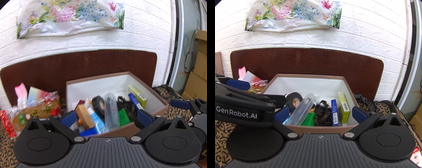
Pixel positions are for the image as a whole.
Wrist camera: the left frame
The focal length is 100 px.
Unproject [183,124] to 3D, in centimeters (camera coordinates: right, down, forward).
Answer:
(7.2, 3.5, 6.7)

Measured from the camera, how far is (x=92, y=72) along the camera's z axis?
40.6 centimetres

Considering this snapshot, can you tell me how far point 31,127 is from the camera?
6.5 centimetres

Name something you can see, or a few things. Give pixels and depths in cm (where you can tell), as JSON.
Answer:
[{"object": "yellow-green box", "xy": [137, 95], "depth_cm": 39.1}, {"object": "green block", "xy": [124, 116], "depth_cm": 30.0}, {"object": "brown cardboard box", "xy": [160, 99], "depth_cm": 29.5}, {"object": "pink tissue pack", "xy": [20, 90]}, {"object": "black tape roll", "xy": [98, 104], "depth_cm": 31.5}, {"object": "clear plastic case", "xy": [111, 111]}]

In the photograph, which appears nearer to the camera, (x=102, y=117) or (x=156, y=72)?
(x=102, y=117)

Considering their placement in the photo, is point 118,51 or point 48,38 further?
point 118,51

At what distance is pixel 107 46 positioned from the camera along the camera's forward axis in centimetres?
41.0

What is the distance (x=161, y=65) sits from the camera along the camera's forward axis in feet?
2.02

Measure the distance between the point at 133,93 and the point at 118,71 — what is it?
12.8cm

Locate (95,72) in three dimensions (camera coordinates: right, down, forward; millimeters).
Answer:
(-51, -67, 411)

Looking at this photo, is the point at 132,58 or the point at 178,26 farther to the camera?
the point at 178,26

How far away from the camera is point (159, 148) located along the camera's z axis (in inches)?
1.80

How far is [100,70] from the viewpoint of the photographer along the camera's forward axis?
41.6 cm

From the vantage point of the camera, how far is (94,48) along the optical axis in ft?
1.29

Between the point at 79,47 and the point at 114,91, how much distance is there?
0.27 metres

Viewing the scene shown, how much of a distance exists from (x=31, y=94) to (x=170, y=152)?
39.7 centimetres

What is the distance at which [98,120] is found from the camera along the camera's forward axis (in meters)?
0.29

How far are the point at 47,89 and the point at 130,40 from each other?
0.45 metres
